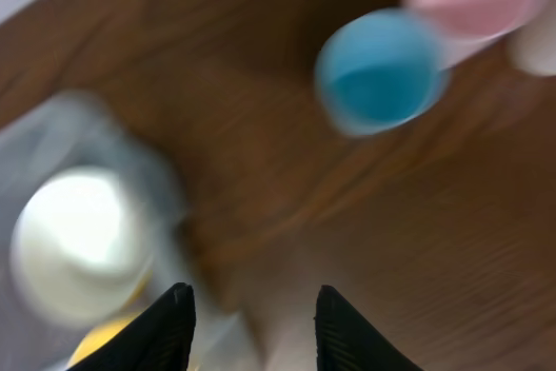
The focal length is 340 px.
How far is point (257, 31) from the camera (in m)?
0.325
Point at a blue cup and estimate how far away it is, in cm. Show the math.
Location: (381, 75)
Endpoints: (354, 20), (405, 122)
Span in the image = √((405 - 354)² + (122 - 20)²) = 114 px
True span ≈ 7.6 cm
Distance from the camera = focal length × true span / span in the image = 340 × 7.6 / 114 = 22.7 cm
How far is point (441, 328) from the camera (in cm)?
28.5
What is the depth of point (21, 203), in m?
0.361
